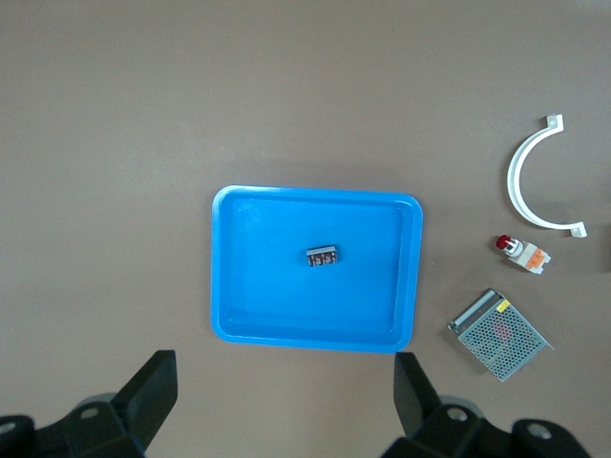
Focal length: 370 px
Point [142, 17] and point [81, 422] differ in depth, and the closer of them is point [81, 422].
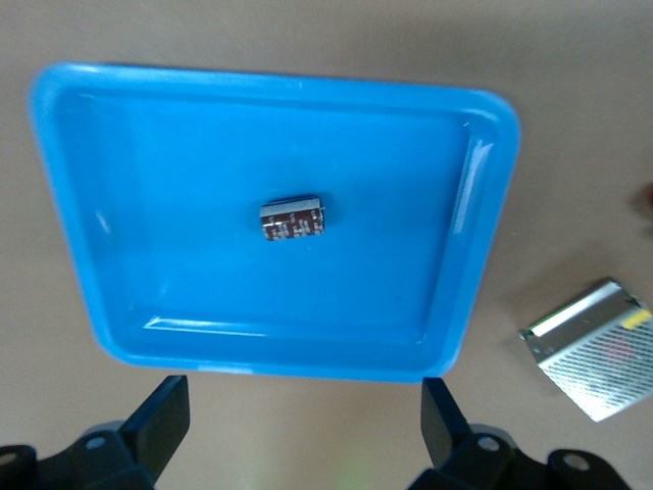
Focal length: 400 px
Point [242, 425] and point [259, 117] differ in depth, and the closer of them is point [259, 117].
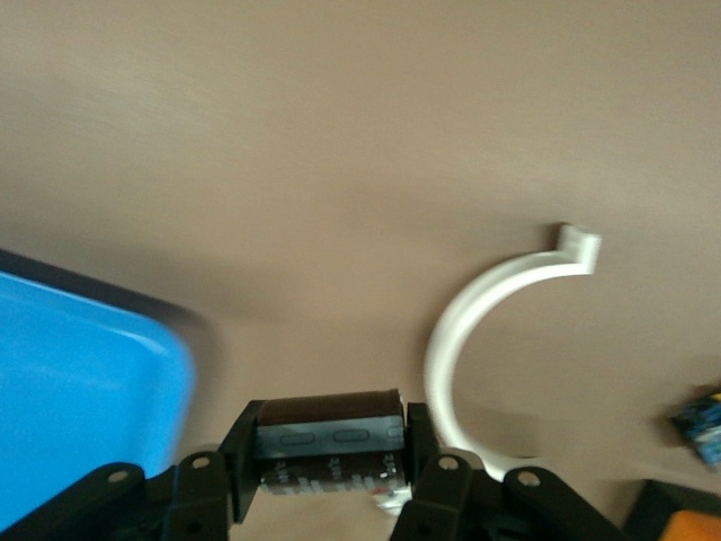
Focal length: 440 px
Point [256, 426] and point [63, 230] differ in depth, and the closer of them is point [256, 426].
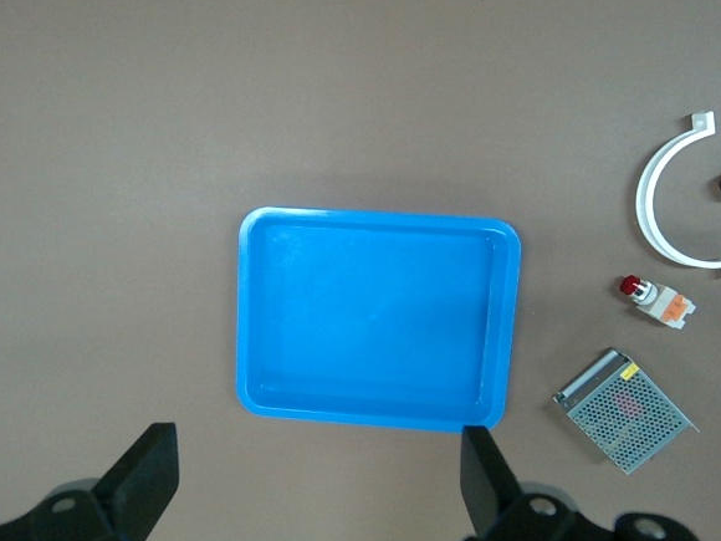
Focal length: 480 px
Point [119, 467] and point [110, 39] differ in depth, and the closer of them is point [119, 467].
